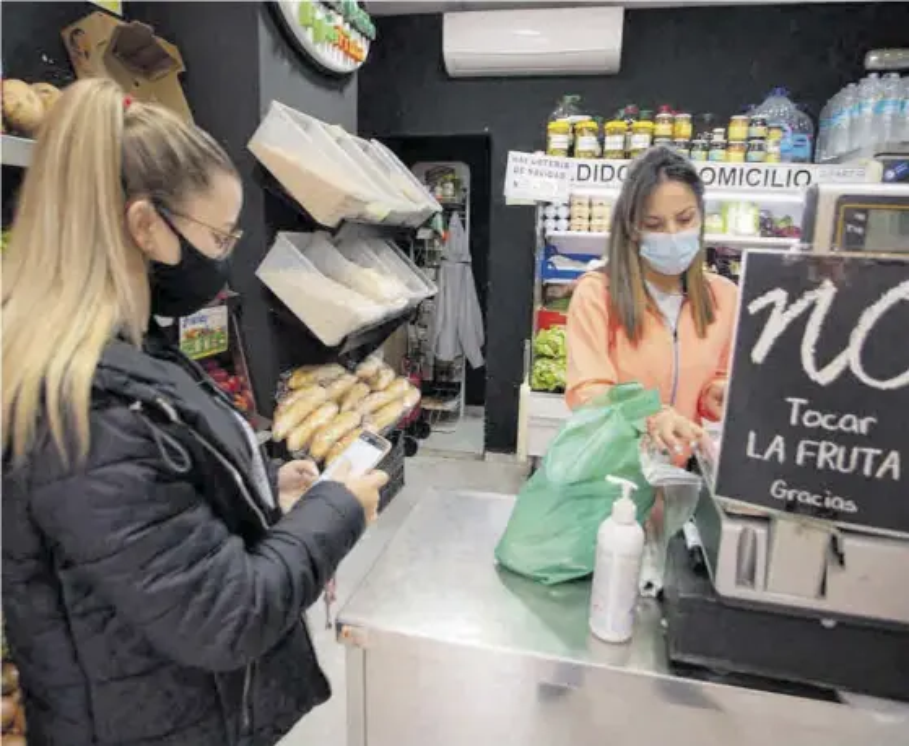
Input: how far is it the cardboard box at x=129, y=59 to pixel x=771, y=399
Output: 1.72 meters
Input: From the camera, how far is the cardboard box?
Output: 2.21 meters or so.
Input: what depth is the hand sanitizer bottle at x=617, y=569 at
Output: 1.28 meters or so.
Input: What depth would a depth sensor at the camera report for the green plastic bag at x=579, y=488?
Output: About 1.40 meters from the camera.
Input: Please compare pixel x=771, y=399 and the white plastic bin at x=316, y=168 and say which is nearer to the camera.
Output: That would be pixel x=771, y=399.
